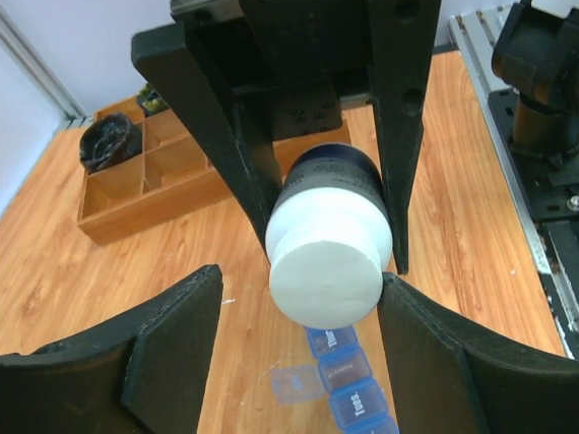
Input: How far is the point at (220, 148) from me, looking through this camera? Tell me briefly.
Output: 15.8 centimeters or so.
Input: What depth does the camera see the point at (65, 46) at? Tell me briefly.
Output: Looks like 71.4 centimeters.
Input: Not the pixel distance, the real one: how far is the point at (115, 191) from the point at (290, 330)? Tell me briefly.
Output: Just about 33.2 centimeters.
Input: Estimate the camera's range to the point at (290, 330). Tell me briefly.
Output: It's roughly 36.7 centimeters from the lens.
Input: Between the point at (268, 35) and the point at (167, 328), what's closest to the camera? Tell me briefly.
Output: The point at (167, 328) is nearer.
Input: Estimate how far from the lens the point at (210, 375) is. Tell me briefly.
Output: It's 36.0 centimeters away.
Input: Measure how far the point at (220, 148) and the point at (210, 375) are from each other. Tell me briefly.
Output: Around 26.9 centimeters, point to point.
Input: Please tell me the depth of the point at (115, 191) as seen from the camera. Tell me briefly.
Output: The camera is 54.8 centimeters from the point at (115, 191).
